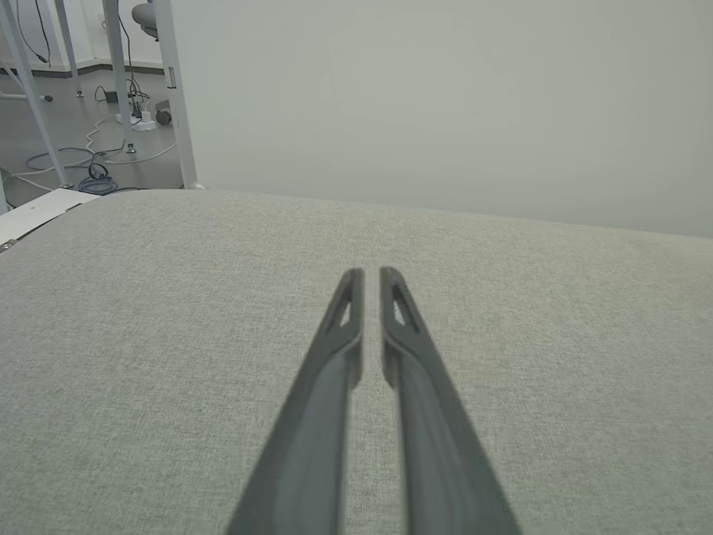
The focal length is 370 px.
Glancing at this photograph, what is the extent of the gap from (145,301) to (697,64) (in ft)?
2.651

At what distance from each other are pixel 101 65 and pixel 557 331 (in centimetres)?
332.5

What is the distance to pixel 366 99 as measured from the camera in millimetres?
595

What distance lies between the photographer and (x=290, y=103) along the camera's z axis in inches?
24.06

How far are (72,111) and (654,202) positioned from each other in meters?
2.548

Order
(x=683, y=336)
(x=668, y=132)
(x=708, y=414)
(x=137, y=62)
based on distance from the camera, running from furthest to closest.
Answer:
(x=137, y=62) → (x=668, y=132) → (x=683, y=336) → (x=708, y=414)

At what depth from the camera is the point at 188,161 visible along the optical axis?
69.8 cm

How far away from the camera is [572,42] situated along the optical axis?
51.9 cm

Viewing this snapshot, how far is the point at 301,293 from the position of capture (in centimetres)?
30.0

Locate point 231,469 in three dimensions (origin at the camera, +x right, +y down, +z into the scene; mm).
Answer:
(-66, 107, 193)

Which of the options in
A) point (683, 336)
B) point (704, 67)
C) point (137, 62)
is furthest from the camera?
point (137, 62)

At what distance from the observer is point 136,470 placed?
7.43 inches

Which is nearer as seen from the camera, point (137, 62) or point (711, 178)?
point (711, 178)

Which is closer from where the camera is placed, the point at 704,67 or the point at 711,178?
the point at 704,67

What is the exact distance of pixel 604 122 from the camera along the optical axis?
1.918 ft

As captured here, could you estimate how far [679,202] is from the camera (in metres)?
0.663

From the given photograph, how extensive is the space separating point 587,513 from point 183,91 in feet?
2.461

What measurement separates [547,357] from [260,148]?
0.589 meters

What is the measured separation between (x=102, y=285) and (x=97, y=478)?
0.165m

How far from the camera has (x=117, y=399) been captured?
21.8 cm

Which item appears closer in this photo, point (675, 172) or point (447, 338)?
point (447, 338)

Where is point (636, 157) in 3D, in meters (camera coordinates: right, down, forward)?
(0.494, -0.195, 0.616)

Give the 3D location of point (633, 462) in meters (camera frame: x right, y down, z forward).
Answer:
(0.165, 0.117, 0.211)
